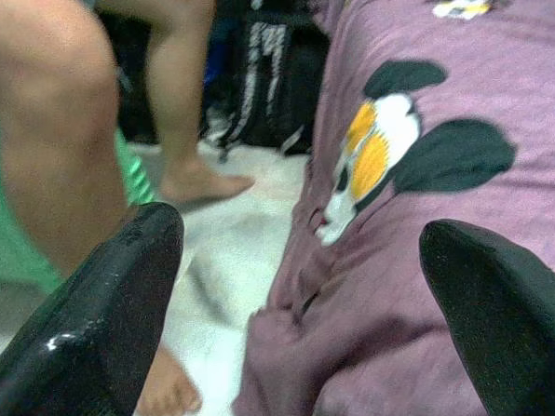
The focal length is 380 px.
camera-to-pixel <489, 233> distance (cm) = 9
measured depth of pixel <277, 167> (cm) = 105
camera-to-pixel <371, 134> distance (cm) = 41
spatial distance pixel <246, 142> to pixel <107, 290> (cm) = 108
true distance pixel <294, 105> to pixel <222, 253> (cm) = 46
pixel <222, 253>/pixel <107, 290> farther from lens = pixel <222, 253>
